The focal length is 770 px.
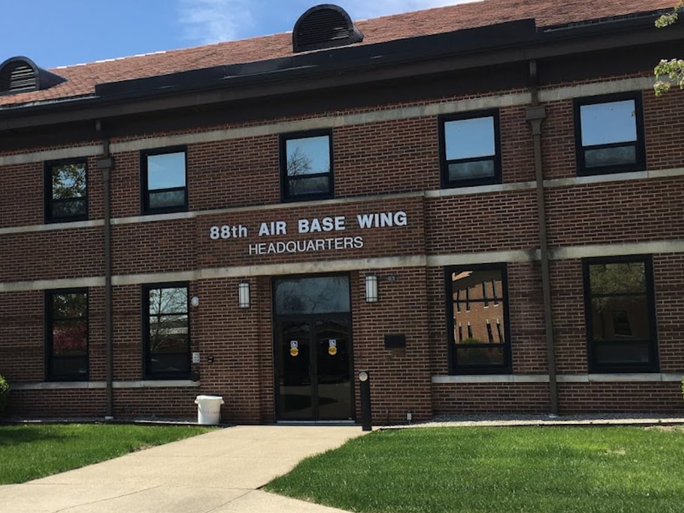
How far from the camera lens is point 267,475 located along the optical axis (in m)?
9.13

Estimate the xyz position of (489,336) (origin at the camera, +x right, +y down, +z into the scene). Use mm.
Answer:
(2716, 1496, 14370)

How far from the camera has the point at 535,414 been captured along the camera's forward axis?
13.9 metres

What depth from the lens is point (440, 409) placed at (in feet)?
46.9

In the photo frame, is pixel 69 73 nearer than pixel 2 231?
No

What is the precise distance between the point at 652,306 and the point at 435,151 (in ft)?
15.7

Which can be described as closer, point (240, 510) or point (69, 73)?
point (240, 510)

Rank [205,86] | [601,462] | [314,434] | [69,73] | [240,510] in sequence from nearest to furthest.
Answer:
[240,510]
[601,462]
[314,434]
[205,86]
[69,73]

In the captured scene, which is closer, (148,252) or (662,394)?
(662,394)

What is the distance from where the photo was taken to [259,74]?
50.2ft

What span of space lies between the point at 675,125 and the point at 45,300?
13.1 meters

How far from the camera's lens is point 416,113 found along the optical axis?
14963 millimetres

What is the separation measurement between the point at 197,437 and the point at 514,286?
6.33 metres

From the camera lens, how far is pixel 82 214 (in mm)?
16694

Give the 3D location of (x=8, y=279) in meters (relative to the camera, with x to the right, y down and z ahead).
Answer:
(-7.49, 0.52, 16.74)

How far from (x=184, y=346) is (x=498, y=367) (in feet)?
21.0

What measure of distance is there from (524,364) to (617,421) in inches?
75.5

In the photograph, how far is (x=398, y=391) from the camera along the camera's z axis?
46.9ft

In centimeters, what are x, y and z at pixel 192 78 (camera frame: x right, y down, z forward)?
(-309, -368, 1580)

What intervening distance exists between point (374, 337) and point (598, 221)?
453 centimetres

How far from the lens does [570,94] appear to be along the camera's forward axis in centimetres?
1432

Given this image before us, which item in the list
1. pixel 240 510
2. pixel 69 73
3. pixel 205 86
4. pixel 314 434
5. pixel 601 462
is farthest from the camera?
pixel 69 73

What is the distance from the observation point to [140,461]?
10.4 m
